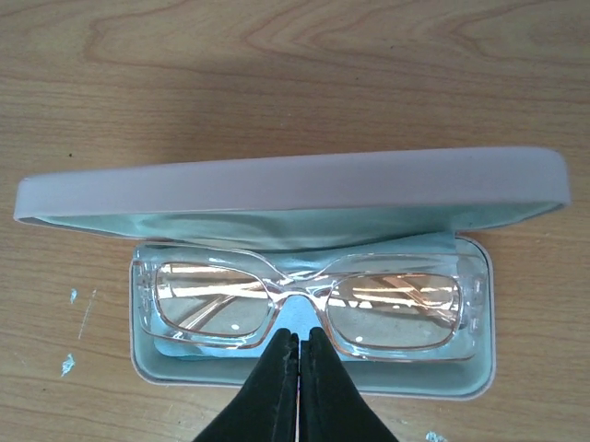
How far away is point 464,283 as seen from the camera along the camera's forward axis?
0.141 metres

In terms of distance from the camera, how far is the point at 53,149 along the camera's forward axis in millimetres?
201

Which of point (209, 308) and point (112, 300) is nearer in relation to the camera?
point (209, 308)

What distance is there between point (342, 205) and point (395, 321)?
2.98 inches

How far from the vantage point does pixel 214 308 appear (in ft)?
0.508

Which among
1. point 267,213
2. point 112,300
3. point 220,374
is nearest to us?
point 267,213

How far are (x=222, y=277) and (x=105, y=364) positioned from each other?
3.92 inches

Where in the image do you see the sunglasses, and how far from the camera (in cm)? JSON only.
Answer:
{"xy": [213, 305], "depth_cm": 15.4}

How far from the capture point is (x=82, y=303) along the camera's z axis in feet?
0.643

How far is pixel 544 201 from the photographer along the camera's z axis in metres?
0.084

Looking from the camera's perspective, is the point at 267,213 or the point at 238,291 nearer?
the point at 267,213

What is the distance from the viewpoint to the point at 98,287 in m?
0.194

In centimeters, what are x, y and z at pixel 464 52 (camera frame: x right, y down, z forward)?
(7.8, -7.7, 16.5)

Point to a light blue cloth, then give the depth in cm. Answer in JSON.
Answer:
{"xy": [298, 316], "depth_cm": 14.7}

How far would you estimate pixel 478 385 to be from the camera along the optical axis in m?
0.147

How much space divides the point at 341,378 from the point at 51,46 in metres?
0.238

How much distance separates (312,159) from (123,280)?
147mm

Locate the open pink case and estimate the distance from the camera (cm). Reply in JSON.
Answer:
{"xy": [295, 184], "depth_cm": 9.2}

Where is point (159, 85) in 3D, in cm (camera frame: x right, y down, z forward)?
(-7.2, -7.1, 19.1)

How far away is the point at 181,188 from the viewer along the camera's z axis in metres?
0.098
